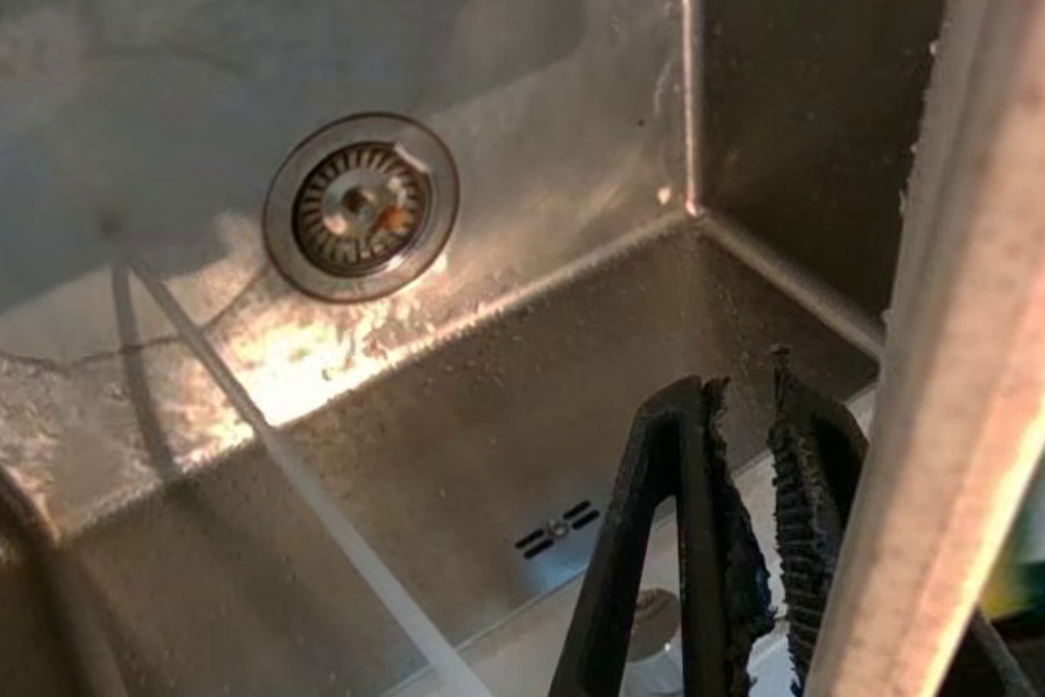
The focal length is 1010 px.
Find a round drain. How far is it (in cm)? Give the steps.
Position in the image: (363, 189)
Opposite edges: (265, 208), (454, 208)
Apparent size = 454 - 265 = 189 px
True size ≈ 11.2 cm
Depth = focal length · true size / apparent size = 1010 · 11.2 / 189 = 59.9 cm
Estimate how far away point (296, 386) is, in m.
0.615
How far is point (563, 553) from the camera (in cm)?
56.2
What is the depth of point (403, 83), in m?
0.541
